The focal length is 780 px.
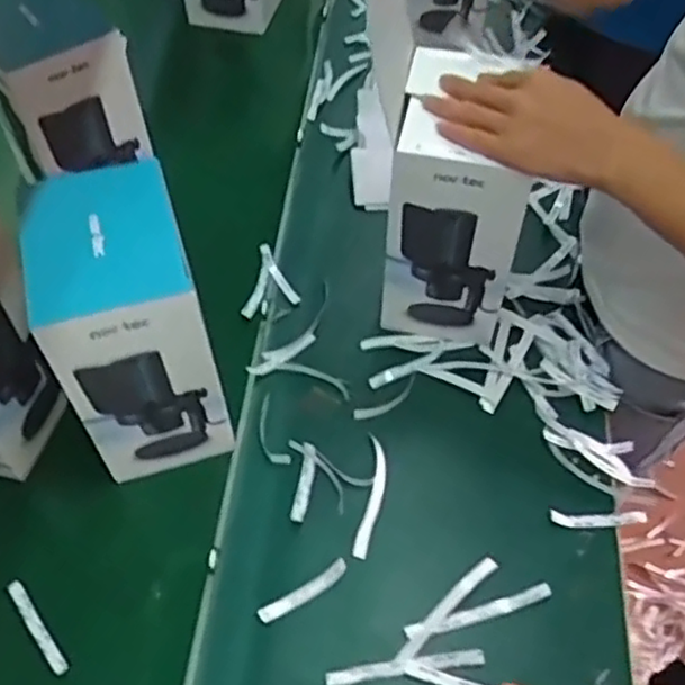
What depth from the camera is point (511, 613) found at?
24.79 inches

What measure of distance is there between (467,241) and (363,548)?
0.938ft

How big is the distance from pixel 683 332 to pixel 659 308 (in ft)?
0.100

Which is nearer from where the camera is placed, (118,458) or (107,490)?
(118,458)

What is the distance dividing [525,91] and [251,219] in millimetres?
793

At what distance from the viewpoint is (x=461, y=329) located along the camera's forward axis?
2.601 ft

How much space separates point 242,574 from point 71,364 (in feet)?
0.738

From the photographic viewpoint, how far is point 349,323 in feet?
2.705

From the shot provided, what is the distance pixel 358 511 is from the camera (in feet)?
2.275

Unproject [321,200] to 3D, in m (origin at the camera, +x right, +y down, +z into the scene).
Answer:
(-0.025, -0.163, 0.907)

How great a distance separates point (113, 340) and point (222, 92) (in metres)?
0.742

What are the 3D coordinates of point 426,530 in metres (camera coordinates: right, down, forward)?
(0.074, 0.166, 0.680)

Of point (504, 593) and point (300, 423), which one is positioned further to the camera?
point (300, 423)

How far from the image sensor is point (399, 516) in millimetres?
689

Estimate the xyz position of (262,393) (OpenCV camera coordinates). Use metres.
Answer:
(-0.079, 0.050, 0.765)

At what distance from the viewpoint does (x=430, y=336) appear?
808 mm

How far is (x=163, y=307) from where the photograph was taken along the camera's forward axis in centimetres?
55.6

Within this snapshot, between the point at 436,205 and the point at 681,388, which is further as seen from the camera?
the point at 681,388

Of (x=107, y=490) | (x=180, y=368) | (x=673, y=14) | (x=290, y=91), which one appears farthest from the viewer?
(x=290, y=91)

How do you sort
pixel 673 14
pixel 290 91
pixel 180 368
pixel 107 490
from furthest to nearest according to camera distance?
1. pixel 290 91
2. pixel 673 14
3. pixel 107 490
4. pixel 180 368

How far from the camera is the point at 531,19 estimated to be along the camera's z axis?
3.724 ft

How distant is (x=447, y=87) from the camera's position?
2.189 ft

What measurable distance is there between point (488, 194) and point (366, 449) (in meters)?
0.258
